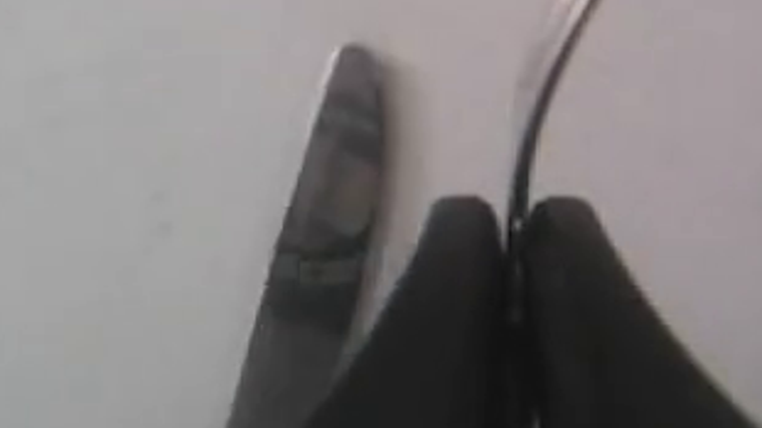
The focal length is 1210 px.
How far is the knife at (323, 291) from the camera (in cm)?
22.9
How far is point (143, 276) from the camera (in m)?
0.230
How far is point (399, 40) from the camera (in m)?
0.235
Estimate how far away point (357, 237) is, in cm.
22.4
